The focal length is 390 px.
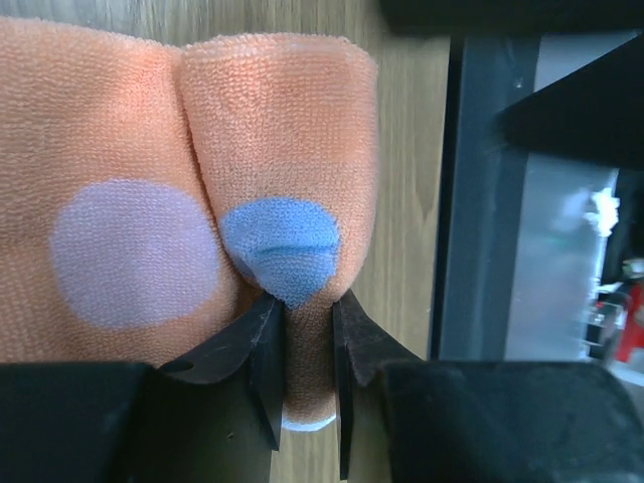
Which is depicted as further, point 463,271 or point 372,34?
point 463,271

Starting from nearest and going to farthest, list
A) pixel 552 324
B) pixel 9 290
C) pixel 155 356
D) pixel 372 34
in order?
pixel 9 290 < pixel 155 356 < pixel 372 34 < pixel 552 324

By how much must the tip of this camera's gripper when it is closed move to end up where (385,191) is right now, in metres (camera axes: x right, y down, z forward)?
(0.037, -0.045, 0.054)

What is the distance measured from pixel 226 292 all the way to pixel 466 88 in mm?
207

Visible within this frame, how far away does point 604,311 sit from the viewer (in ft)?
2.247

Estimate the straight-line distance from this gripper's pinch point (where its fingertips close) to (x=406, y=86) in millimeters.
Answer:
123

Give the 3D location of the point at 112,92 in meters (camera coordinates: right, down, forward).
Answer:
(-0.054, -0.039, 0.098)

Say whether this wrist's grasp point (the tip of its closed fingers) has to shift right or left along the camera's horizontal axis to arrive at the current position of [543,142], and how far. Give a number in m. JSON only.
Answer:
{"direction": "right", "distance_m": 0.078}

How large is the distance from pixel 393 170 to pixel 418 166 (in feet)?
0.079

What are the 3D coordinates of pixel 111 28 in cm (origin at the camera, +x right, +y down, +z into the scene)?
(-5.7, -5.8, 10.4)

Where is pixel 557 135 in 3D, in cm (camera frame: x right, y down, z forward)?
(7.5, -3.6, 12.5)

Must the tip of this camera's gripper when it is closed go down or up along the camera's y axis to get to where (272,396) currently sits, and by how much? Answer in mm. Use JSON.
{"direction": "down", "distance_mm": 23}

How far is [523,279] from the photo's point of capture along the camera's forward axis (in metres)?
0.385

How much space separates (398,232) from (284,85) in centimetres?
13.2

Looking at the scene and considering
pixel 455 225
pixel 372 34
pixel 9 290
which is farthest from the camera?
pixel 455 225

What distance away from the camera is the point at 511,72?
0.951 ft

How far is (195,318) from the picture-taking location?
115 millimetres

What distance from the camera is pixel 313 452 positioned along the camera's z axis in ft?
0.630

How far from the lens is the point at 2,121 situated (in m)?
0.084

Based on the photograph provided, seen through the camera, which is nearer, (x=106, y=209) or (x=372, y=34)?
(x=106, y=209)

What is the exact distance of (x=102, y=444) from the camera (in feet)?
0.109

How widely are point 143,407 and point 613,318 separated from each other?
86.0 centimetres

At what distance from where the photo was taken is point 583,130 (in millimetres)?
121

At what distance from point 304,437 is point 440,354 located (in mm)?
133

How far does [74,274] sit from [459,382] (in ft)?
0.325

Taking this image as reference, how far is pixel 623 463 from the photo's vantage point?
29 mm
